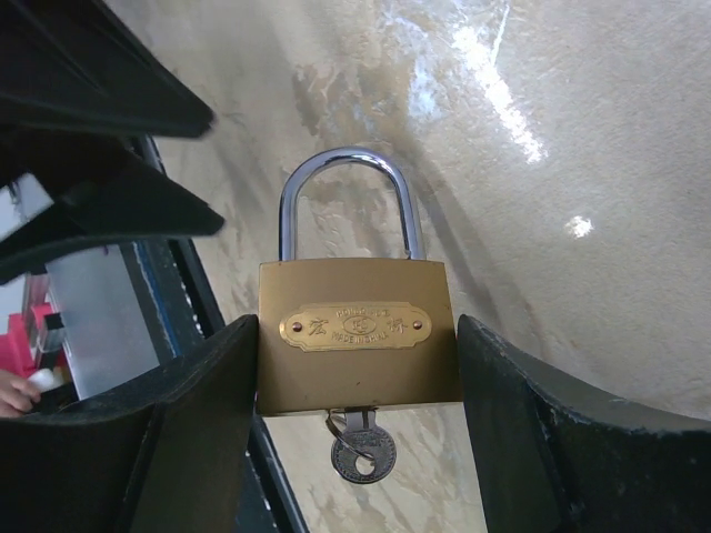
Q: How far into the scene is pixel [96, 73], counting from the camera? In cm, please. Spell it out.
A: Sixteen centimetres.
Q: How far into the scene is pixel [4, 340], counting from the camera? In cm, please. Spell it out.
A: Ninety-three centimetres.
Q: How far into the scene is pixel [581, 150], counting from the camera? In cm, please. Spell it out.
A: Fourteen centimetres.
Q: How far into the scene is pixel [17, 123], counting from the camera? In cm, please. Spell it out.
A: Fifteen centimetres.
